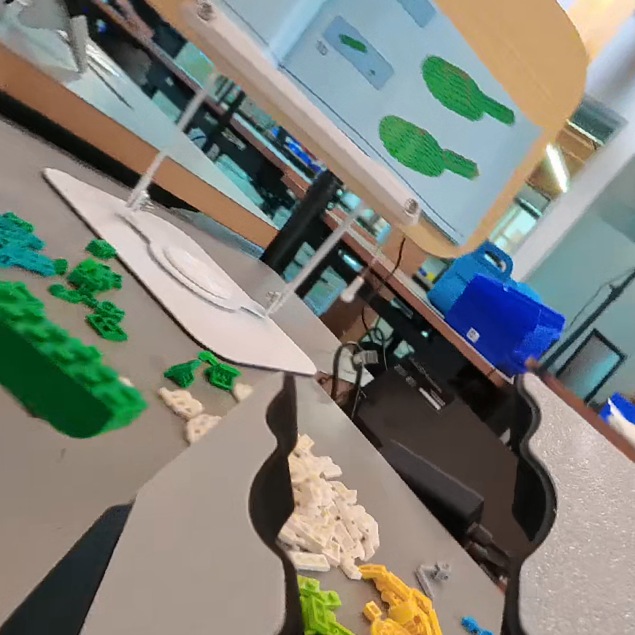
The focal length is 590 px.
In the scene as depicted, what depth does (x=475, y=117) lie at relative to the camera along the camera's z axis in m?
0.514

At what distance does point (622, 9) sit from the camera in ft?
9.312

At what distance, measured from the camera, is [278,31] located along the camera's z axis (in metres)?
0.470

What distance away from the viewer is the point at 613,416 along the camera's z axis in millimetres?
1722

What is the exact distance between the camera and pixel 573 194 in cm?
400.3

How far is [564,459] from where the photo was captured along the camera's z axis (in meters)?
0.094

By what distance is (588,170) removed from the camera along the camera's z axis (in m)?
3.978

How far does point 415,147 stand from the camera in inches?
19.64

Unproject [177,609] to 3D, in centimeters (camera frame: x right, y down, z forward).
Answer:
(-1.7, 3.8, 7.3)

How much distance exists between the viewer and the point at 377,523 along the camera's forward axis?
1.164 ft
